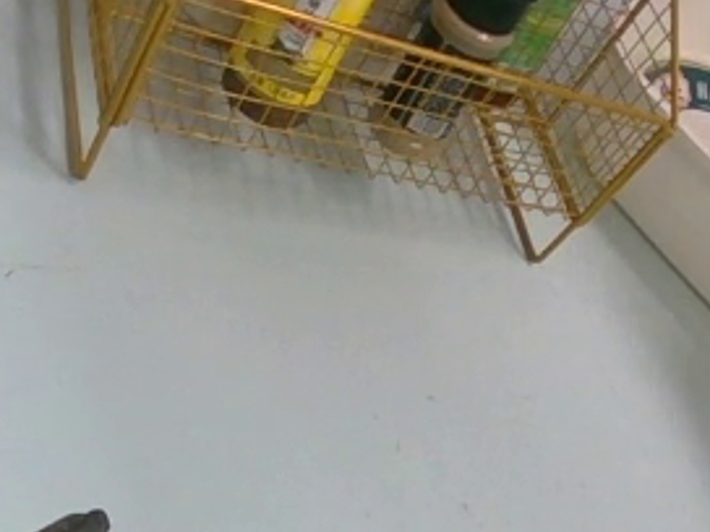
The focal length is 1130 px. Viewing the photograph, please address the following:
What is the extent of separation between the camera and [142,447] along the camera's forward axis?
1.421 ft

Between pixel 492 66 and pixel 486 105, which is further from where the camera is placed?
pixel 486 105

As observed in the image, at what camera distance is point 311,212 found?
563 mm

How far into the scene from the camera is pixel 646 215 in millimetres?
673

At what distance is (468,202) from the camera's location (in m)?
0.628

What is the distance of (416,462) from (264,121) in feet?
0.558

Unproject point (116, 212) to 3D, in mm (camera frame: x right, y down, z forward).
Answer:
(-102, -22, 504)

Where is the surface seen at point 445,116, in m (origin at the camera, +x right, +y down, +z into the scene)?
(0.045, -0.073, 0.563)

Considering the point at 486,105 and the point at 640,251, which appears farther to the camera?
the point at 640,251

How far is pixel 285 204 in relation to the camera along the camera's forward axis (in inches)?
21.95

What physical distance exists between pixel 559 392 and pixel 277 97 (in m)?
0.201

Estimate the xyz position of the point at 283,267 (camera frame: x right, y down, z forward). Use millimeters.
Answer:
(-32, 2, 530)

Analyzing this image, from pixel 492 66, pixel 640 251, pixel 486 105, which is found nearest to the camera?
pixel 492 66

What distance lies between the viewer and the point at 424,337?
1.784 feet

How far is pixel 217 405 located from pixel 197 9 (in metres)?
0.185

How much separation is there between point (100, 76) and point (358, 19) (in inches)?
4.72

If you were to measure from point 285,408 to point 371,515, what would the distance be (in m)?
0.058

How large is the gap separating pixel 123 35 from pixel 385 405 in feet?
0.665

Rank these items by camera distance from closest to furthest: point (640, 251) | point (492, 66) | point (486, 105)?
point (492, 66)
point (486, 105)
point (640, 251)

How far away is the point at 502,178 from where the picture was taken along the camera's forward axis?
0.652m

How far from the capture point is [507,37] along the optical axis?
52.1 centimetres

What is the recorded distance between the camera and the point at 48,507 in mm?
401
